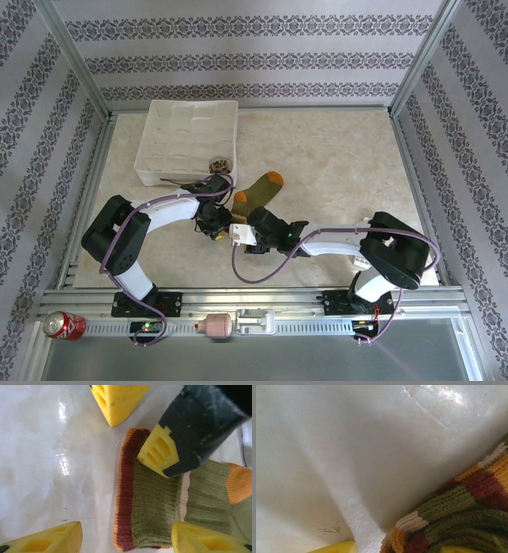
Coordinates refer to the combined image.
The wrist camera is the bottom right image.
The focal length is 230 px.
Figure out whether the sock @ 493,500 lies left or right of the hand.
Right.
